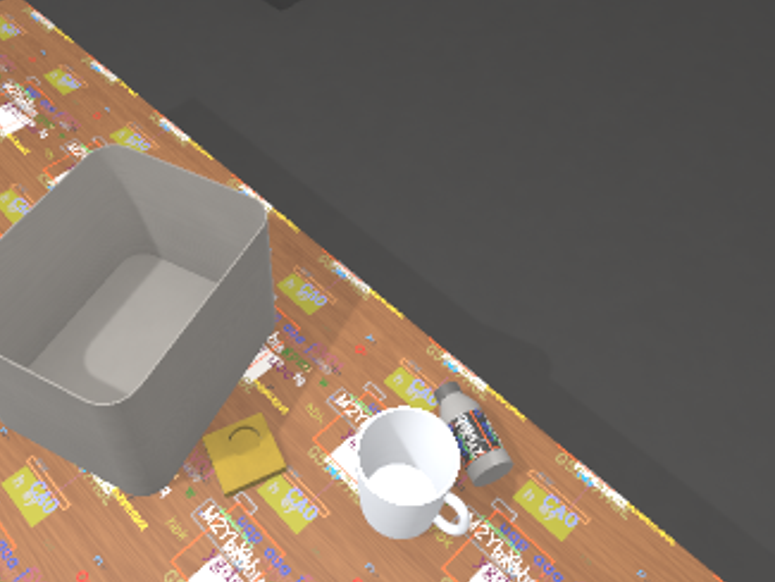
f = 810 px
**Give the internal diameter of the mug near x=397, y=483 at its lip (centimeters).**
9.2

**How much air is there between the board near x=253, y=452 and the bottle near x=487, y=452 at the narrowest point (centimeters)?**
17.1

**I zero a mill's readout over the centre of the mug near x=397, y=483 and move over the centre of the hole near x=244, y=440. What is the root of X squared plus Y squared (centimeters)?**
17.4

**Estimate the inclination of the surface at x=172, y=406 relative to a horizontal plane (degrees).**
90

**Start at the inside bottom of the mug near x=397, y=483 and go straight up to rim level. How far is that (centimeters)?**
10.3

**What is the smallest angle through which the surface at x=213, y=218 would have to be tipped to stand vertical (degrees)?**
0

